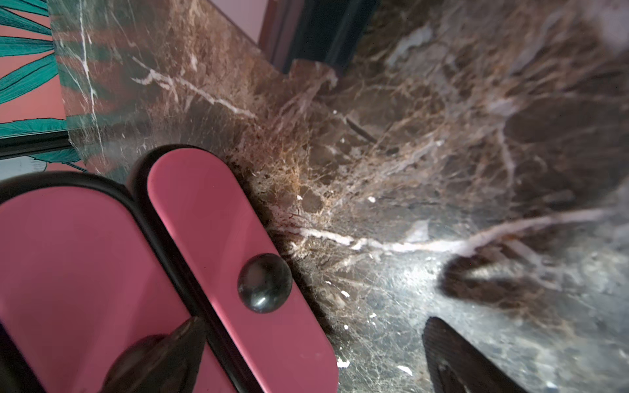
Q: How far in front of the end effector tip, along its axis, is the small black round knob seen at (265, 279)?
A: Roughly 2.7 centimeters
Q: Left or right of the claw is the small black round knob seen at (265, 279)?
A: Left
